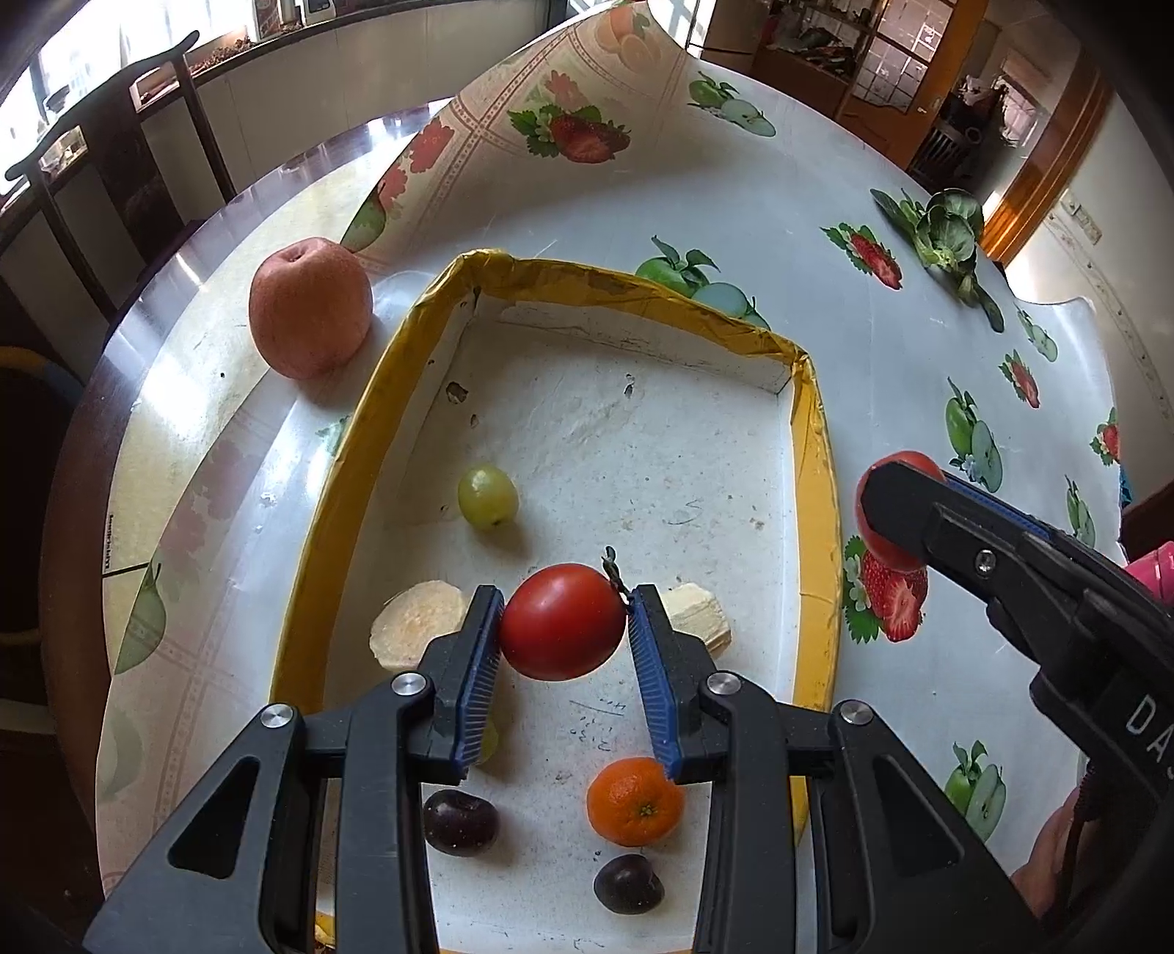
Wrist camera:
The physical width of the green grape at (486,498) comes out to 2.3cm.
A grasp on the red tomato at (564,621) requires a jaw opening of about 3.2cm.
